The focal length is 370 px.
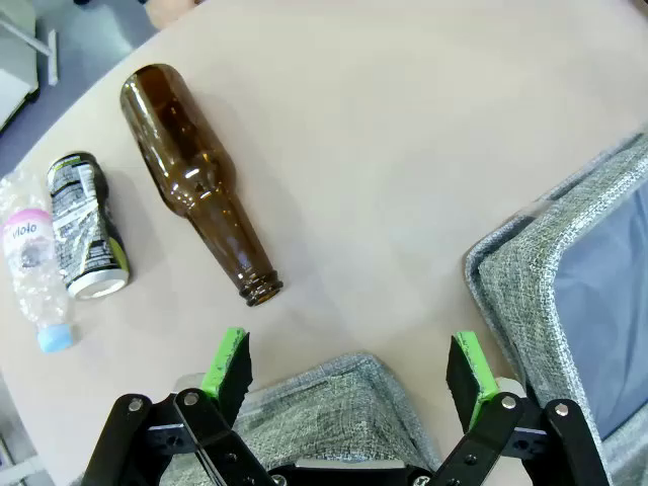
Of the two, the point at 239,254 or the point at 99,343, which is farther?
the point at 99,343

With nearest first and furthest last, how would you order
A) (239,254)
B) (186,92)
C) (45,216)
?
1. (239,254)
2. (186,92)
3. (45,216)

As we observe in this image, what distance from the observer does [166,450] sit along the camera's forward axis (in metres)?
0.09

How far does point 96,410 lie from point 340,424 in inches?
10.06

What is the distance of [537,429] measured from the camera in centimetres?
8.4

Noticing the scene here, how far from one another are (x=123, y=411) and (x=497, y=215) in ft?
0.78

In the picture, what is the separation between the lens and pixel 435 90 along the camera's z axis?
0.799 ft

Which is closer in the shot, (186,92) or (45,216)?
(186,92)

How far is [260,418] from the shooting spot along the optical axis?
0.752 feet

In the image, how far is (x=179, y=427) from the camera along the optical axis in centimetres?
9.2

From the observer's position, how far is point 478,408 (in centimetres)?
10.0

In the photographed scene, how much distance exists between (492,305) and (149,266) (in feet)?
0.81

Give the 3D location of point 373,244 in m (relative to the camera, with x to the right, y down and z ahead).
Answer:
(0.032, -0.003, 0.242)

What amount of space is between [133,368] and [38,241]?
0.14m

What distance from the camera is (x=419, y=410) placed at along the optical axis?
0.744ft

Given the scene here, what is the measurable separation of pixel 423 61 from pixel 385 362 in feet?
0.72

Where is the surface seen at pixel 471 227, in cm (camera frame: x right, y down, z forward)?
(9.8, -1.4, 23.2)

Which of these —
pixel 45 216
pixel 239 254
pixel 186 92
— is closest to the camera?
pixel 239 254

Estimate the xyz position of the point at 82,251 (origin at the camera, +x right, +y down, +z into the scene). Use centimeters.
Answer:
(-17.6, 0.2, 22.8)

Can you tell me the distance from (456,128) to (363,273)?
12.2 centimetres

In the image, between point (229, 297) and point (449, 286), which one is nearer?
point (449, 286)

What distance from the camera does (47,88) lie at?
1.39 metres

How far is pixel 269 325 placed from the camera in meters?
0.25
